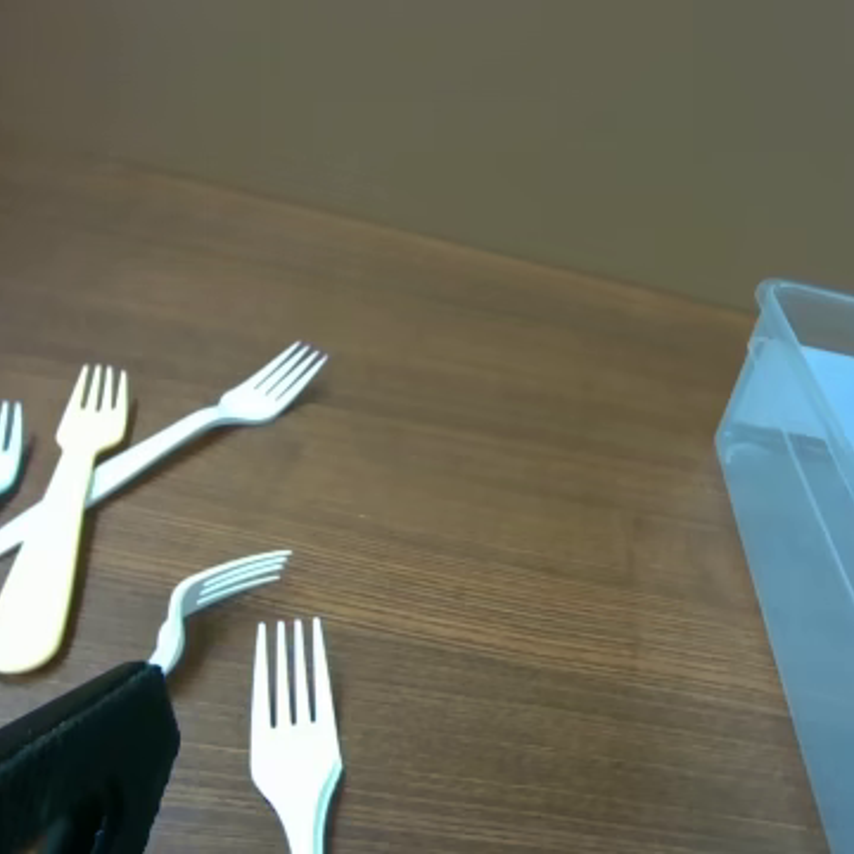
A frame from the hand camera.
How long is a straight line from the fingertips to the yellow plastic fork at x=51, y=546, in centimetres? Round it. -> roughly 25 centimetres
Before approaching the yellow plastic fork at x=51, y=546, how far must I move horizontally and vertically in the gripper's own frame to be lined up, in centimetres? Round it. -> left 18 centimetres and down 9 centimetres
